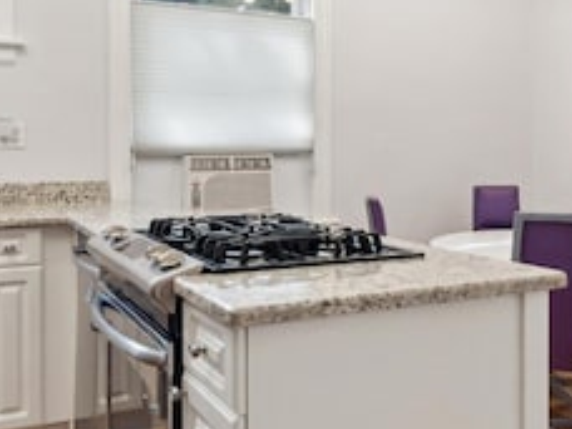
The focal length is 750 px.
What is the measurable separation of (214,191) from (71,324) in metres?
1.06

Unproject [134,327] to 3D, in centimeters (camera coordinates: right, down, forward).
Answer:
(-33, 24, 173)

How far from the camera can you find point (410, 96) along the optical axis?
14.2 feet

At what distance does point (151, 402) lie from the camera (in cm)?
162

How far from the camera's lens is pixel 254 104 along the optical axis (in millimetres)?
3939

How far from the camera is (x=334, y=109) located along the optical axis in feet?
13.5

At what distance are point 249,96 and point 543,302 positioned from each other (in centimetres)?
271

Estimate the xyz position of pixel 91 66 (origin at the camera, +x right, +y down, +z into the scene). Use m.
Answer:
(-0.90, -0.71, 3.56)

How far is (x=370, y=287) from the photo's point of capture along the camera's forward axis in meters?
1.34

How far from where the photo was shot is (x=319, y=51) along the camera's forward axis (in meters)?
4.01

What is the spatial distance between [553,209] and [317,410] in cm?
372

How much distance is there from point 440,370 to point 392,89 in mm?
3087

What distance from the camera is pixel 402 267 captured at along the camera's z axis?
1554mm

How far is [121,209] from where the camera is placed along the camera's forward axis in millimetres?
3235

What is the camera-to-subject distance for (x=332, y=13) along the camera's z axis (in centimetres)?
403

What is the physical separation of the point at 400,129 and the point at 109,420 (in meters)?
2.70

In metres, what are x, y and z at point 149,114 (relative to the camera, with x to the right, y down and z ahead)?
(-0.66, -0.51, 3.74)

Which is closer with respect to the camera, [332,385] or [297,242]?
[332,385]

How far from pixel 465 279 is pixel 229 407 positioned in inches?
19.0
